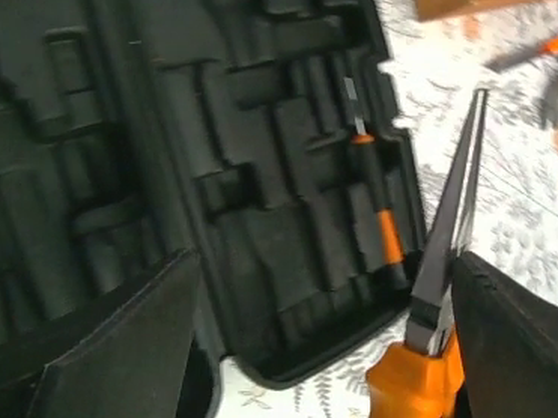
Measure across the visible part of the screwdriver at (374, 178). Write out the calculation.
True span ≈ 13.0 cm
Edges: (346, 77), (404, 287)
Span in pixels = sqrt((404 - 346)^2 + (287 - 77)^2) = 218 px
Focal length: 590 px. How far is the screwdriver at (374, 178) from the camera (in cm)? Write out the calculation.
Depth = focal length * true span / span in pixels = 590 * 13.0 / 218 = 35.2 cm
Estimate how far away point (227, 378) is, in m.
0.310
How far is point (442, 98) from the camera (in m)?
0.420
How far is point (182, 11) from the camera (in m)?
0.283
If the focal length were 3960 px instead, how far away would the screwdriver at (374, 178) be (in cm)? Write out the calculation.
Depth = focal length * true span / span in pixels = 3960 * 13.0 / 218 = 236.1 cm
